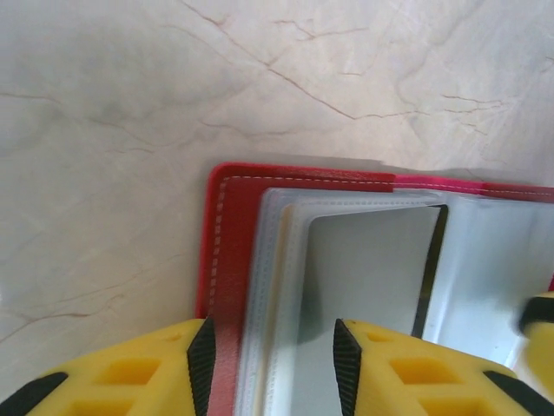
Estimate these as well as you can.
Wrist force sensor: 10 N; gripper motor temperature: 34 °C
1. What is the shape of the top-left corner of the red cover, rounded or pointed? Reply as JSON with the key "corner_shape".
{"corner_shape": "rounded"}
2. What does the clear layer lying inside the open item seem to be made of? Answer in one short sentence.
It seems to be made of clear plastic.
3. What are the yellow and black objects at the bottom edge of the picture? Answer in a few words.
The gripper's fingers
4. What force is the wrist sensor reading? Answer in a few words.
10 N
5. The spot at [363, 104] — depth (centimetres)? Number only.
10.0
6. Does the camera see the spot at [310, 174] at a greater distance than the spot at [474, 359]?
yes
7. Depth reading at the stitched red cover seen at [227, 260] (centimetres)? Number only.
9.1
